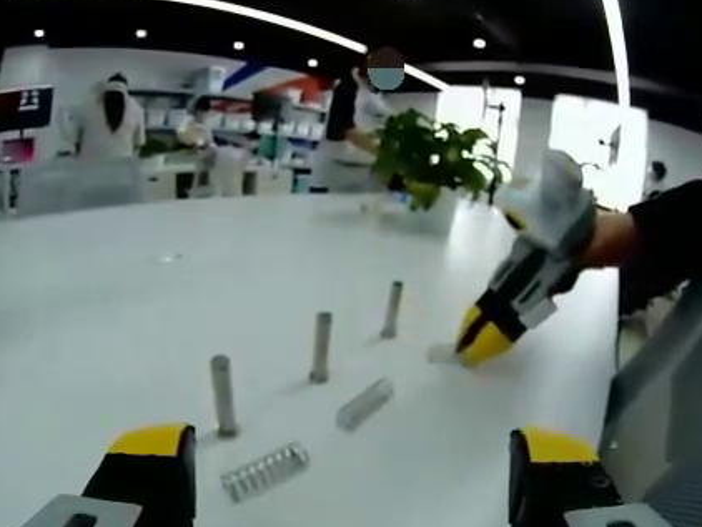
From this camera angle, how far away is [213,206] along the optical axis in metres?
1.024

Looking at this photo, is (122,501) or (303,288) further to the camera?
(303,288)

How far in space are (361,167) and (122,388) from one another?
157.9cm

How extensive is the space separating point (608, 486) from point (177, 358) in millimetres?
309

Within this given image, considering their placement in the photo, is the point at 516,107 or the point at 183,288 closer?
the point at 183,288

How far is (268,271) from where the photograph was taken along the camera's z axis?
518mm

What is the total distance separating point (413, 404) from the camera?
25.5 centimetres

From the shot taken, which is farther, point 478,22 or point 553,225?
point 478,22

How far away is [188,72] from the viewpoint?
158.86 inches

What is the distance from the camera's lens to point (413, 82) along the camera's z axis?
510.2 centimetres

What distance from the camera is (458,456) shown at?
7.97 inches

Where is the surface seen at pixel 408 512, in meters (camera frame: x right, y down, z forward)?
(0.031, 0.139, 0.158)

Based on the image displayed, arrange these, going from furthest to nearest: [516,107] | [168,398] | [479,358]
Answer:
[516,107], [479,358], [168,398]

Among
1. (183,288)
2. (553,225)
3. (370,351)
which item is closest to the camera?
(553,225)

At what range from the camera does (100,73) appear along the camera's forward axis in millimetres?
3148

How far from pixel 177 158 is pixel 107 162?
2.182 metres

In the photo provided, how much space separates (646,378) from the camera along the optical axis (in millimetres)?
255

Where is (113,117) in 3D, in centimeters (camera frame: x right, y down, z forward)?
(-154.3, -94.9, 176.4)

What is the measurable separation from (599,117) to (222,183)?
4.464 m

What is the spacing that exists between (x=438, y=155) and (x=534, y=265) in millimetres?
626

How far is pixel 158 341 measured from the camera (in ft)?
0.961

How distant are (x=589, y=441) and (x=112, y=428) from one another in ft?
1.156

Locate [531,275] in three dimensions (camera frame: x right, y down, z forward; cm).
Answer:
(17.2, 1.1, 30.5)
